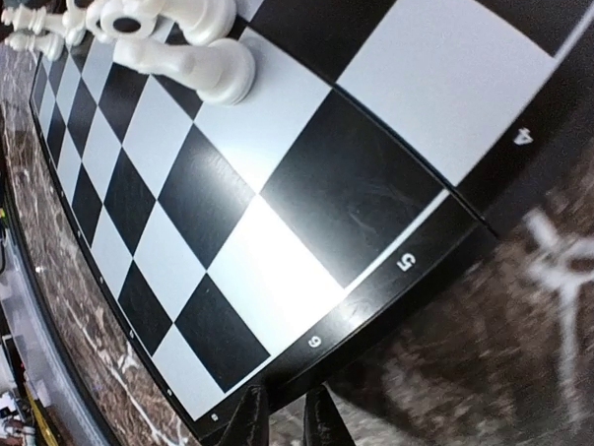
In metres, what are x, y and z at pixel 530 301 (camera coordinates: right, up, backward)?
(0.056, -0.018, -0.066)

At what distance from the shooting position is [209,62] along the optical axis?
0.081 metres

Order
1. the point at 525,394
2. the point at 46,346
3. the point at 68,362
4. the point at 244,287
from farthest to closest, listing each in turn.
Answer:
1. the point at 46,346
2. the point at 68,362
3. the point at 244,287
4. the point at 525,394

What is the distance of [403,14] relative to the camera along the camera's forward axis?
0.215 feet

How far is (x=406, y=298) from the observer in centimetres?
7.5

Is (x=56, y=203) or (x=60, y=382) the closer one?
(x=56, y=203)

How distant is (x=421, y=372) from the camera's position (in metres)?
0.083

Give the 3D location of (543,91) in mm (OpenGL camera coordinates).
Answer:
(50, 27, -52)

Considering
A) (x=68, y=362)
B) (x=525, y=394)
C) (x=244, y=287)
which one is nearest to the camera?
(x=525, y=394)

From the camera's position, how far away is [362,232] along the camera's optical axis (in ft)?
0.258

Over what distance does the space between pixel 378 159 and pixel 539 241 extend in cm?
4.3

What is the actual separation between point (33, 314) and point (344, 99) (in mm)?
452

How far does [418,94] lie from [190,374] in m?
0.123

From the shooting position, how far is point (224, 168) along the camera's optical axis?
0.323 ft

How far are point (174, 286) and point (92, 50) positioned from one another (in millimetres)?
141

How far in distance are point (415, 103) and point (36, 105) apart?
0.955 ft

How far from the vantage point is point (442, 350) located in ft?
0.261

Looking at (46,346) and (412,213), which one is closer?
(412,213)

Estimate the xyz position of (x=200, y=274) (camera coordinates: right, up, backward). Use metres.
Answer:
(-0.032, -0.017, -0.110)

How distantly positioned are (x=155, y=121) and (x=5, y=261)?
52.6 cm

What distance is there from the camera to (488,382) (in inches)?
2.88

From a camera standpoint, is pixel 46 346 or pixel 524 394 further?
pixel 46 346

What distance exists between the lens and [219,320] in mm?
107
